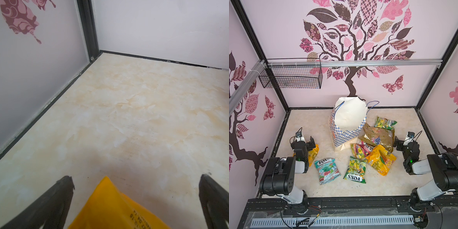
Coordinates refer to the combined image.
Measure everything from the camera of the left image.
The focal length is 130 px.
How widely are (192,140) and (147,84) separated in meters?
0.16

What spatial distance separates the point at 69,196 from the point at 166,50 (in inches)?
16.92

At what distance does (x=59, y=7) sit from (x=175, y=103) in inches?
13.79

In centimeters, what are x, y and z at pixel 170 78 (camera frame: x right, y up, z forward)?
(14.6, 8.7, 31.3)

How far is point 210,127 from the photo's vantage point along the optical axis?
0.689 feet

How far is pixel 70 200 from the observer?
10.3cm

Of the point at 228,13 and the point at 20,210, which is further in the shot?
the point at 228,13

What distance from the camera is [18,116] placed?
11.99 inches

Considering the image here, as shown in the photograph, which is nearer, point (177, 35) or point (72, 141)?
point (72, 141)

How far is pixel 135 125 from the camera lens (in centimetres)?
23.0

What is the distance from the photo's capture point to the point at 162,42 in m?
0.38

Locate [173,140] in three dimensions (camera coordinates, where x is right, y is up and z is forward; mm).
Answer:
(98, -40, 203)

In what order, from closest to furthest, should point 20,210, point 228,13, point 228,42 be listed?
point 20,210 → point 228,13 → point 228,42

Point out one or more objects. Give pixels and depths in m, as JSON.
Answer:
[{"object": "yellow packet", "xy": [117, 210], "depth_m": 0.097}]

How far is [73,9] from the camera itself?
371 mm

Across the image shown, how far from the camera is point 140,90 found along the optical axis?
29.1 centimetres

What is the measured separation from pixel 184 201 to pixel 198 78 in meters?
0.28

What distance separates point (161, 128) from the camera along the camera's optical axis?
8.65 inches
